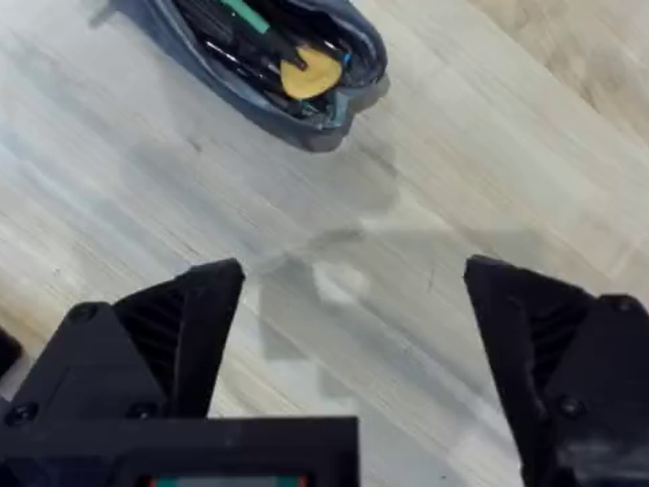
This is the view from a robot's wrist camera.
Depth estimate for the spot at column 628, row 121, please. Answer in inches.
14.3
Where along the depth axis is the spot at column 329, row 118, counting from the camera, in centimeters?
33.3
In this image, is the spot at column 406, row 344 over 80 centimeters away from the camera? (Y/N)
N
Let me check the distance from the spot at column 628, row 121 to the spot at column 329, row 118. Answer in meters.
0.229
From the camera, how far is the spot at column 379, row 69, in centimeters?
31.8
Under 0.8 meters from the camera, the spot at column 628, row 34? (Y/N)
Y
